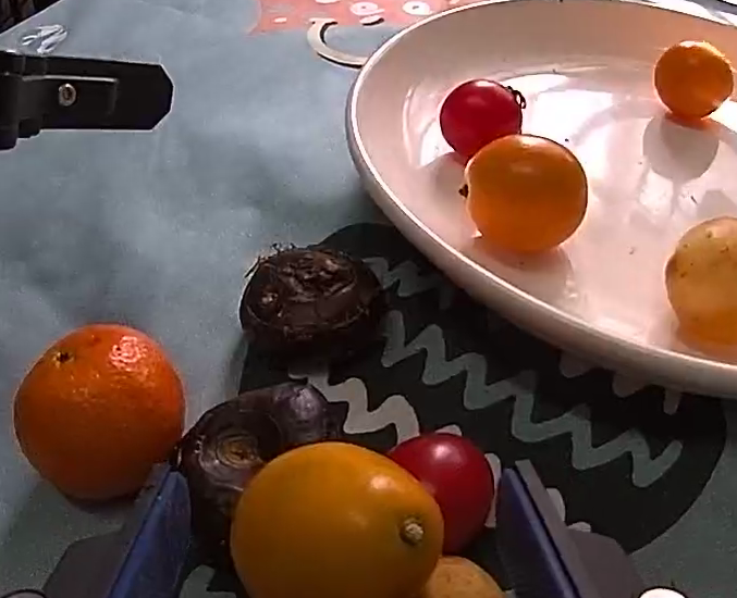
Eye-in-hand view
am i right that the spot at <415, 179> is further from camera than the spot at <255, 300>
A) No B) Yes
B
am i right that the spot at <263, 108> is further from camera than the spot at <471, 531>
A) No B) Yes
B
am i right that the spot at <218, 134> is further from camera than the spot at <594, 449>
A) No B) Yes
B
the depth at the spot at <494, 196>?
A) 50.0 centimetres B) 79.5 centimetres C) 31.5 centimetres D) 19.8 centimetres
D
